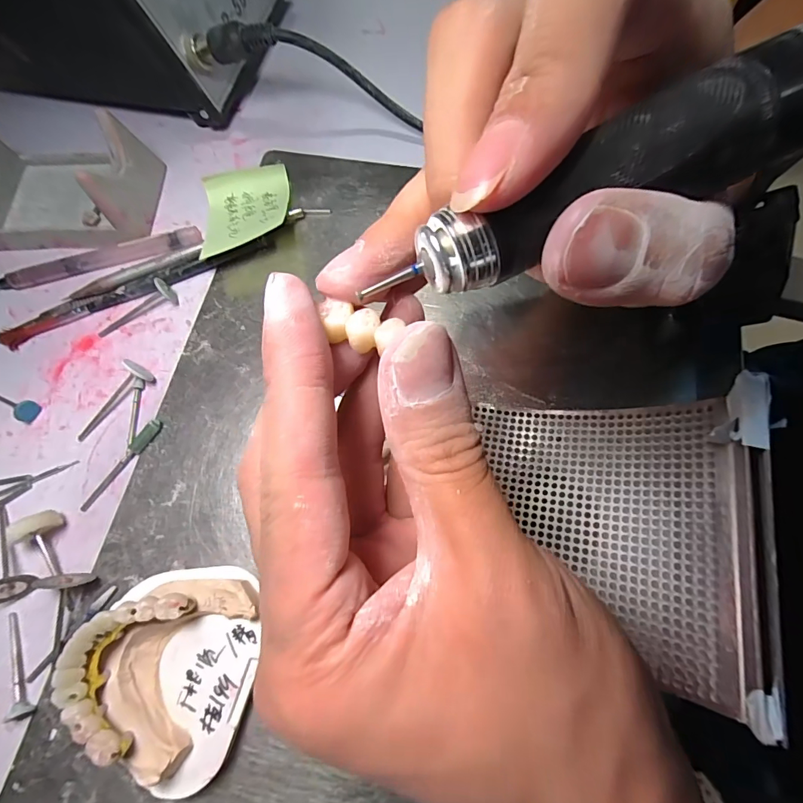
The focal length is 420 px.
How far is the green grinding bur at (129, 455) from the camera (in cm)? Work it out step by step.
Edge pixels: (160, 421), (81, 511)
Real size ~ 6.0 cm
Size in pixels = sqrt((160 - 81)**2 + (511 - 421)**2) = 120 px
Depth = focal length * real size / size in pixels = 420 * 6.0 / 120 = 21.0 cm
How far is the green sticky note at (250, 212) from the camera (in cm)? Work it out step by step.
Edge pixels: (283, 164), (199, 259)
Real size ~ 7.5 cm
Size in pixels = sqrt((283 - 199)**2 + (259 - 164)**2) = 127 px
Depth = focal length * real size / size in pixels = 420 * 7.5 / 127 = 24.8 cm
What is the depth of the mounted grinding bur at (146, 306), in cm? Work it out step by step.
Edge pixels: (98, 334), (179, 300)
Real size ~ 4.9 cm
Size in pixels = sqrt((179 - 98)**2 + (334 - 300)**2) = 88 px
Depth = focal length * real size / size in pixels = 420 * 4.9 / 88 = 23.4 cm
